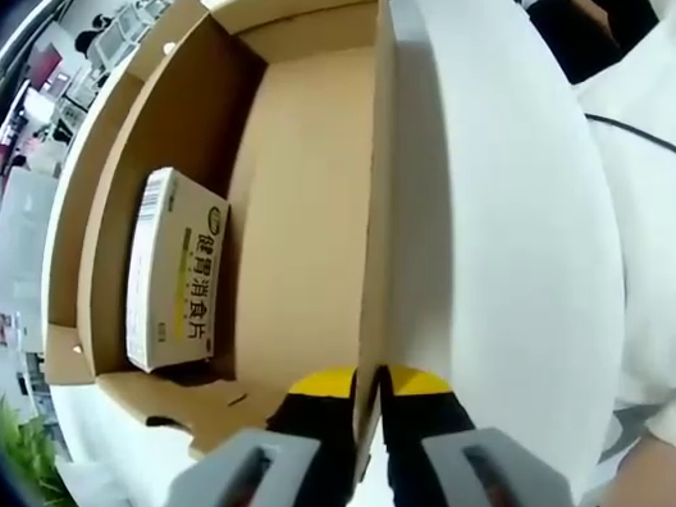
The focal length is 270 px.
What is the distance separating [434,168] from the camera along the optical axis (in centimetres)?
15.8

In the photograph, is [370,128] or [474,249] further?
[370,128]

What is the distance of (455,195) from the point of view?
0.151 m

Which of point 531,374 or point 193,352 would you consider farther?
point 193,352

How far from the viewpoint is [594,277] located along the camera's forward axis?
113 mm

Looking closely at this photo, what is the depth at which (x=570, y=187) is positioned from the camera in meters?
0.128

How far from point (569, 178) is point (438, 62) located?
14.0 centimetres

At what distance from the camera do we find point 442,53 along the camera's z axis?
17.4cm

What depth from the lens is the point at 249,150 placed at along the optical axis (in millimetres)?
198

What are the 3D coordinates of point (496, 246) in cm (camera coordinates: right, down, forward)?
(9.2, -0.4, 13.9)

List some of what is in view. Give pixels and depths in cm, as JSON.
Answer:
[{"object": "open cardboard shoe box", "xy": [307, 182], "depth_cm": 17.6}]

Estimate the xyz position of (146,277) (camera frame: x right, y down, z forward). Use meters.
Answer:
(-0.106, 0.013, 0.122)

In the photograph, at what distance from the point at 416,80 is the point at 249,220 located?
16.7 centimetres

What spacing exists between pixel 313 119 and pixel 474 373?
0.203 m

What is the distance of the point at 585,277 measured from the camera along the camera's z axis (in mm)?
116

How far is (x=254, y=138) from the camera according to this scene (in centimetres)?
19.9

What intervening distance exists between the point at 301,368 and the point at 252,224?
100 millimetres

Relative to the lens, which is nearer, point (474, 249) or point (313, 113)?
point (474, 249)
